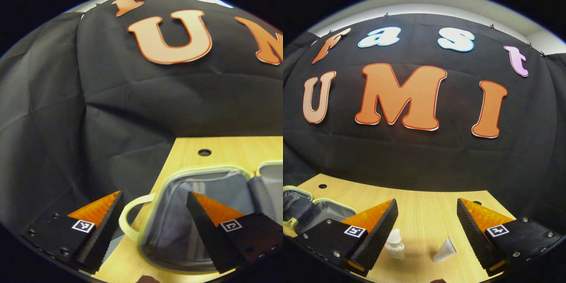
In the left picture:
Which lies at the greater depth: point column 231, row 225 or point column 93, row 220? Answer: point column 93, row 220
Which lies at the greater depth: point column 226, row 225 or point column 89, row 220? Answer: point column 89, row 220
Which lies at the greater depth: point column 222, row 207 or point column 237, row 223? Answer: point column 222, row 207
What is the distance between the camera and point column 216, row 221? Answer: ~0.072 metres
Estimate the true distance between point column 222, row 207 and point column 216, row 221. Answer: ~0.029 metres
